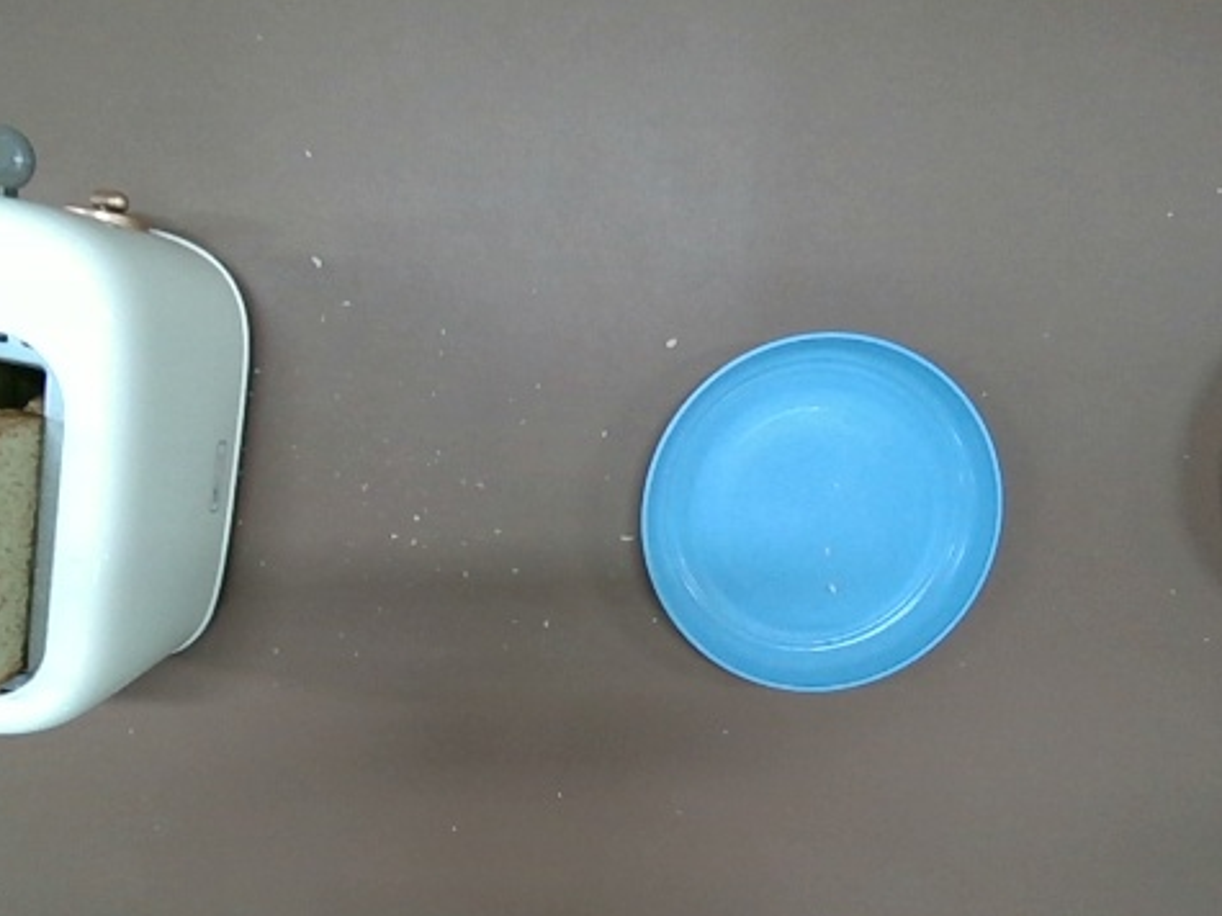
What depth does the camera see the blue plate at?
56.1 centimeters
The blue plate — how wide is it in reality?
19.7 centimeters
